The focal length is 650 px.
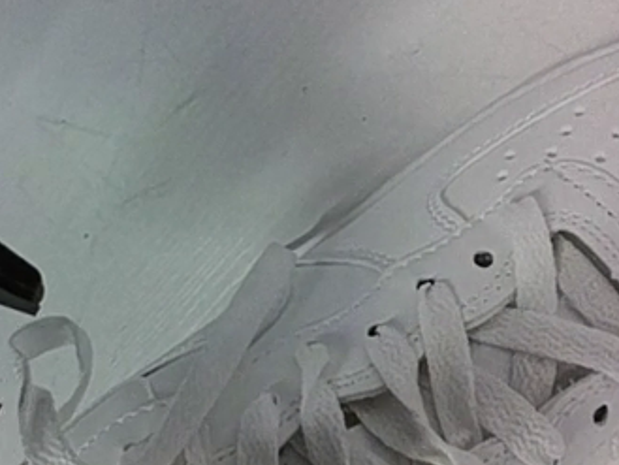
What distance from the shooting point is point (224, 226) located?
0.763 ft

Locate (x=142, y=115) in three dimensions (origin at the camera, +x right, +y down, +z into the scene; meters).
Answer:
(-0.067, -0.047, 0.252)

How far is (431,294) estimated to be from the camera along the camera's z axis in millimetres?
126

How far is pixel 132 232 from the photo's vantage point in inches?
9.82

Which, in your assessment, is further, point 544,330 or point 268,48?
point 268,48

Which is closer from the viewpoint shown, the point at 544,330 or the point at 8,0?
the point at 544,330

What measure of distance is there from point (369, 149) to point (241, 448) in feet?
0.412

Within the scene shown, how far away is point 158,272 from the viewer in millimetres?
243

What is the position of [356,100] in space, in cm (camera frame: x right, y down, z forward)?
(1.6, -4.4, 21.7)

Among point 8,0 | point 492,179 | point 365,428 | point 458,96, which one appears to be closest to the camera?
point 365,428

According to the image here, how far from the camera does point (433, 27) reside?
0.207m

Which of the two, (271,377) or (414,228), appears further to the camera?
(414,228)

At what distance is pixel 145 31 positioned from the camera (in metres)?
0.255

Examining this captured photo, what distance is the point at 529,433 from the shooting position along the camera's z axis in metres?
0.107

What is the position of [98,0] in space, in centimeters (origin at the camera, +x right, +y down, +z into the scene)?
(-9.2, -10.5, 26.8)

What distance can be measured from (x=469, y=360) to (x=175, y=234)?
0.149 meters

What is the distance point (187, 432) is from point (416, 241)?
0.206 ft

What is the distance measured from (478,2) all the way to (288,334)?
0.435 ft

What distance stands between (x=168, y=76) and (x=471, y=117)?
4.75 inches

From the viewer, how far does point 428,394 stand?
0.386 feet

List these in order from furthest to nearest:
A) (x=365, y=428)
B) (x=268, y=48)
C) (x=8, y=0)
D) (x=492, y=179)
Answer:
(x=8, y=0)
(x=268, y=48)
(x=492, y=179)
(x=365, y=428)

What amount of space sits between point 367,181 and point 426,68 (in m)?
0.042

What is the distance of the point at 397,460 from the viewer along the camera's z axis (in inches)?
4.33
